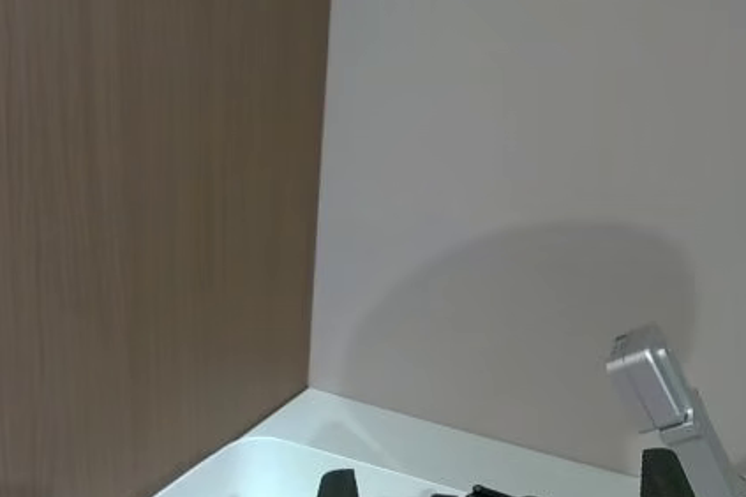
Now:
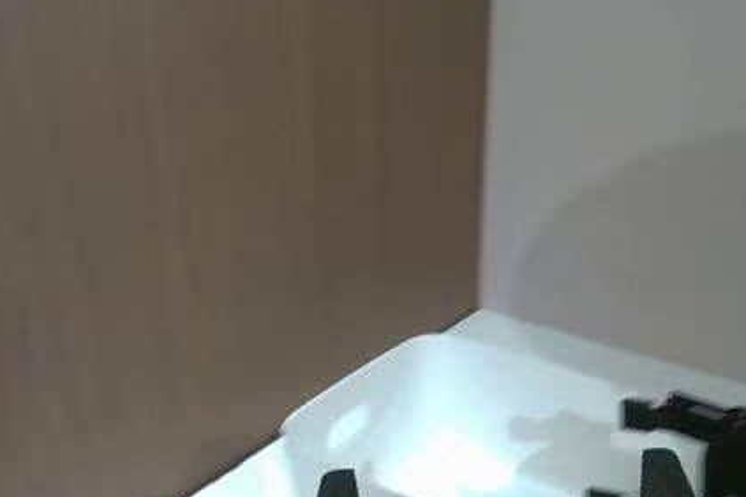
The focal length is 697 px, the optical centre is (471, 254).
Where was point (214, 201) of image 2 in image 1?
out of view
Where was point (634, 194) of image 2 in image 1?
[467, 274]
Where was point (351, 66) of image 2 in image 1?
[170, 142]
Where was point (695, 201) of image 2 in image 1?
[526, 283]
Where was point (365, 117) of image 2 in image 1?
[185, 195]
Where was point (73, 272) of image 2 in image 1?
out of view
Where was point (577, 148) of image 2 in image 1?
[412, 227]
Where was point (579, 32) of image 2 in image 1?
[414, 113]
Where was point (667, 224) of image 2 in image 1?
[499, 304]
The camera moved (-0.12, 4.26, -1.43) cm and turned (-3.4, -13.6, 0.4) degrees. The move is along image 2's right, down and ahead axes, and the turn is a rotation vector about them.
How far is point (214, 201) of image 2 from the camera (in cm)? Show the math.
Match in image 1: out of view, so can't triangulate
Depth ~ 53.7 cm
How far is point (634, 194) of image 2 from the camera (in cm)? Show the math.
Match in image 1: (467, 274)
Lens distortion: small
With the camera's turn undone = (467, 274) rotated by (3.4, 13.6, -0.4) degrees = (635, 232)
Shift in y = 232 - 194 = 38 px
Pixels from centre = 232 - 254 = -22 px
Depth = (focal length * move down - pixels from centre * move ahead) / shift = (697 * 4.26 - (-22) * (-1.43)) / 38 = (2969.22 - 31.46) / 38 = 2937.76 / 38 = 77.3 cm
